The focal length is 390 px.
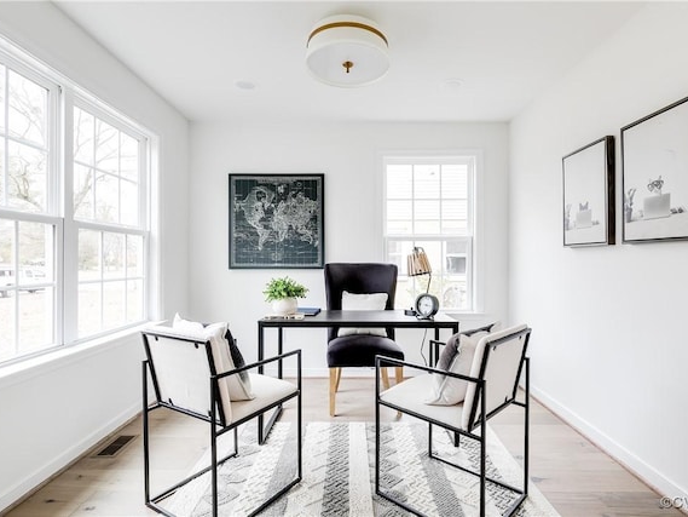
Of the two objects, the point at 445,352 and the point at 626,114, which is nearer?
the point at 445,352

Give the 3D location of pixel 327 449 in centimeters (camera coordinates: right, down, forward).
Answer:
(-10, 114, 232)

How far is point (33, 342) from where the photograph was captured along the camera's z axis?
2.08 metres

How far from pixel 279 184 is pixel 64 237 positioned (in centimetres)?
193

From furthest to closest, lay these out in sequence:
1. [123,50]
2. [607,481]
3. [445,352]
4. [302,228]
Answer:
1. [302,228]
2. [123,50]
3. [607,481]
4. [445,352]

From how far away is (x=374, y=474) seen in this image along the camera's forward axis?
206 centimetres

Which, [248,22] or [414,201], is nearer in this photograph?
[248,22]

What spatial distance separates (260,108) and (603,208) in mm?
2744

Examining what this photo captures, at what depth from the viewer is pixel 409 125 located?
12.4ft

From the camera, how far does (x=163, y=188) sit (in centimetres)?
332

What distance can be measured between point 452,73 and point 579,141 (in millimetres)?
988

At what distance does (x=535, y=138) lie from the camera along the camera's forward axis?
3.25 metres

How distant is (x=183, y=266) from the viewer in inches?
146

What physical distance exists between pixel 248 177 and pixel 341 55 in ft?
6.31

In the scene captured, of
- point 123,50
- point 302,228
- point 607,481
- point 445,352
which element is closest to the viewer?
point 445,352

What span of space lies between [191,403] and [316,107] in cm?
260

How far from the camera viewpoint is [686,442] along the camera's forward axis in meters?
1.77

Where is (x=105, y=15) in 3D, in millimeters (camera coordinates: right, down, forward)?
(-1287, -1314, 2113)

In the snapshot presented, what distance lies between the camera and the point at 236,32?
2242 mm

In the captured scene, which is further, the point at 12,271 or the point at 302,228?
the point at 302,228

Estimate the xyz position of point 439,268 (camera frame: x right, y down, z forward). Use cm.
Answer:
(96, 10, 386)

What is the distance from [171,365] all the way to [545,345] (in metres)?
2.76

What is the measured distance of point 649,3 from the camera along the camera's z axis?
77.9 inches
